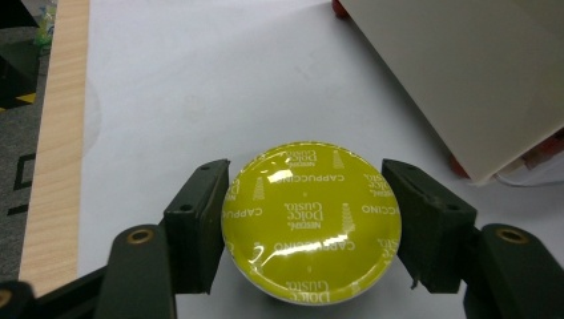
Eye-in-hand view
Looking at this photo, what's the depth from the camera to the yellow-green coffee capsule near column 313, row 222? About 8.1 cm.
